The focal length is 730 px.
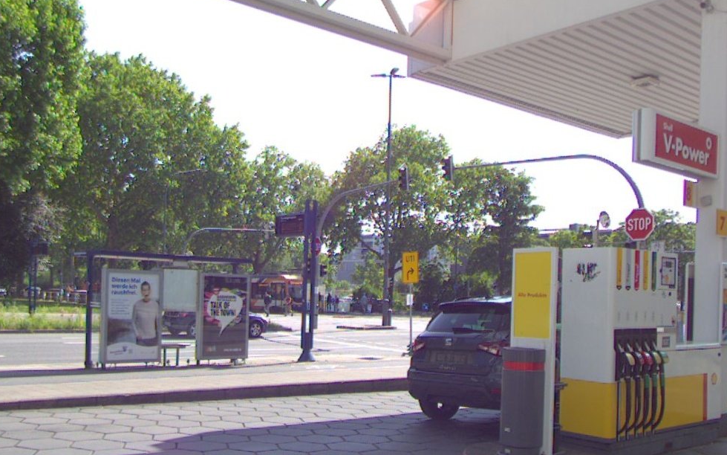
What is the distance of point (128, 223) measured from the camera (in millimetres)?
60159

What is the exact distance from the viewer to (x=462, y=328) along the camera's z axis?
8.45 metres

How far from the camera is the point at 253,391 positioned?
35.1 feet

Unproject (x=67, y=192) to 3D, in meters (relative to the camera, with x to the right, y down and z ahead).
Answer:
(-22.56, -2.58, 53.91)

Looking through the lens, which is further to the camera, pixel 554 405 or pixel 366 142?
pixel 366 142

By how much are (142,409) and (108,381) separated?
300 cm

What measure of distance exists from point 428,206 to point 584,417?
66283 millimetres

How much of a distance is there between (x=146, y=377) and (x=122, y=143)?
42361 mm

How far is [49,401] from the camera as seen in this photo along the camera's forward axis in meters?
8.63

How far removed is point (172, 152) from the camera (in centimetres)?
6328

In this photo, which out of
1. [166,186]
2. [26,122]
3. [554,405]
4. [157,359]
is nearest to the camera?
[554,405]

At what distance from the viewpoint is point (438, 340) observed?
8504mm

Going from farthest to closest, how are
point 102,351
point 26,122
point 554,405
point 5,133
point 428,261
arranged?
point 428,261
point 5,133
point 26,122
point 102,351
point 554,405

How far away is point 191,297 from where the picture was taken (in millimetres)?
15736

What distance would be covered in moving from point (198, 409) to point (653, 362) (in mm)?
5009

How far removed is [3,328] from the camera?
22.5 metres

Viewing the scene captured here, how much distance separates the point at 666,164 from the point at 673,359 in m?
2.08

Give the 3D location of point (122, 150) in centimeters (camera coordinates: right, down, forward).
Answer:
(-1735, -530, 5142)

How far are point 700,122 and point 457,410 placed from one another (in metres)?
4.32

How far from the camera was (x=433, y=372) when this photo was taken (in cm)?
855

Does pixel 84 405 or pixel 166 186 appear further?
pixel 166 186

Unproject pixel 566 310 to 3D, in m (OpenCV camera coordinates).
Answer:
(1.90, 0.76, 7.16)

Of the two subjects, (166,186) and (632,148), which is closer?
(632,148)
